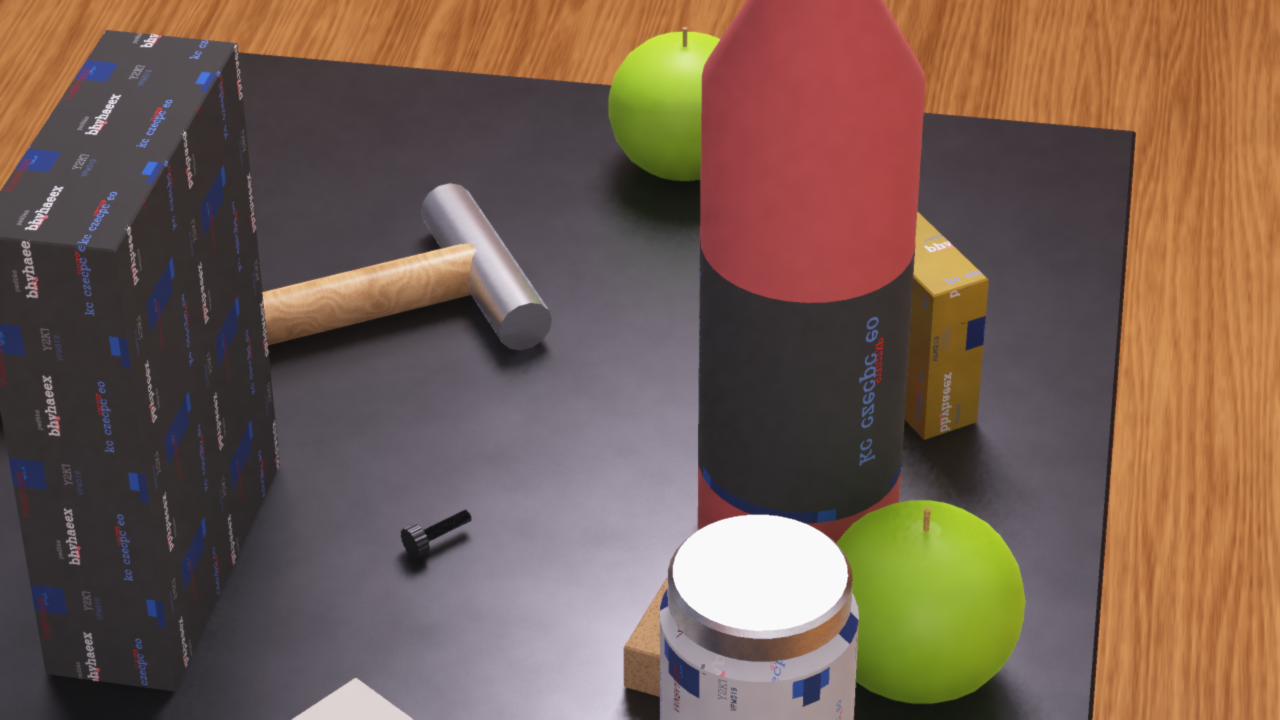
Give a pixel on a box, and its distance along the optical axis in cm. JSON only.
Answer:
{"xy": [135, 356], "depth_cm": 112.9}

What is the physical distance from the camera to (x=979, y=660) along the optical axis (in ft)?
3.879

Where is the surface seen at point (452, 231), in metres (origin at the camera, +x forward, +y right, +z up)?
(1.453, -0.092, 0.063)

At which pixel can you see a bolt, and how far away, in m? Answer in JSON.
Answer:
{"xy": [422, 538], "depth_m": 1.286}

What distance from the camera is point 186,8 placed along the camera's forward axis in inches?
112.98

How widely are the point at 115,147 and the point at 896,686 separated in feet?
1.228

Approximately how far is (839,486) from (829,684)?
0.197m

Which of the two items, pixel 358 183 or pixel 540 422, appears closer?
pixel 540 422

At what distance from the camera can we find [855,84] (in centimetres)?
113.3

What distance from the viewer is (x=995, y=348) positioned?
141.3 centimetres

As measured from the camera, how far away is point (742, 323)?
1198 millimetres

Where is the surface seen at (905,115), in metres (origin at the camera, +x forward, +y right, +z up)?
(1.147, 0.103, 0.094)

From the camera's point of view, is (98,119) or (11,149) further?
(11,149)

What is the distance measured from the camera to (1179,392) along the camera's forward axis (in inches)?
93.75

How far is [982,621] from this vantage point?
3.859 feet

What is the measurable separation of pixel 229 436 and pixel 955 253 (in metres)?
0.334

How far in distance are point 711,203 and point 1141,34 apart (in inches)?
67.62

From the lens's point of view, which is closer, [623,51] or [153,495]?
[153,495]

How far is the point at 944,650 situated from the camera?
1174 millimetres
